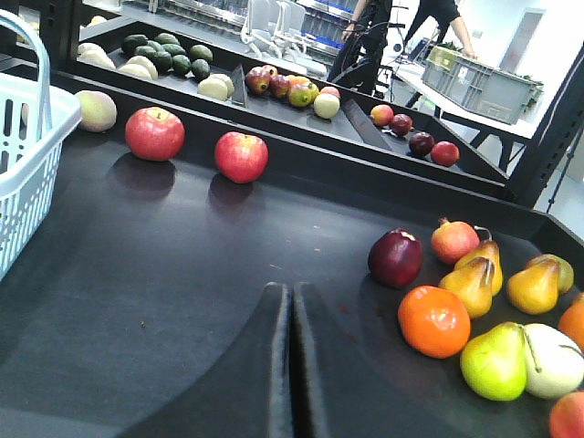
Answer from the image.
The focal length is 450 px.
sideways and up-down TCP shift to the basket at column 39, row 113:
9 inches to the left, then 0 inches up
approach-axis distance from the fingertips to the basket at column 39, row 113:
12 inches
